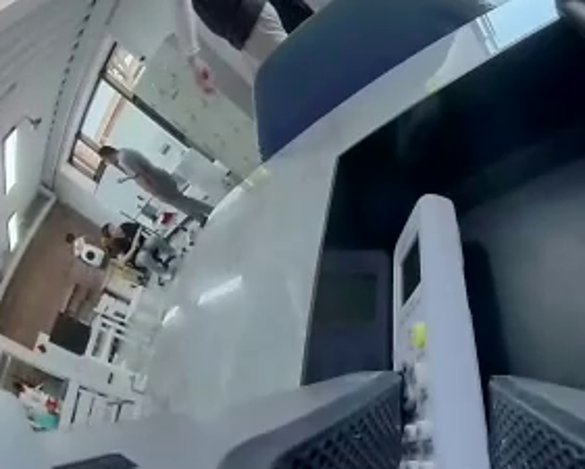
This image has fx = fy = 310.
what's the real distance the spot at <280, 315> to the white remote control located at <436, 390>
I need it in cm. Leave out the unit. 16.2
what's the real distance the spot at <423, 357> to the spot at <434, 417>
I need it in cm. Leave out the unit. 2.0
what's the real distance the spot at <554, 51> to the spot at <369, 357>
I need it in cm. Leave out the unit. 15.0
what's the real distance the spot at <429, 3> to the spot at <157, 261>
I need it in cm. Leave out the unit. 418.6
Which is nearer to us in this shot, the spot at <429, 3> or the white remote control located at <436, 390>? white remote control located at <436, 390>
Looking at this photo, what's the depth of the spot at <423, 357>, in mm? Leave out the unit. 96
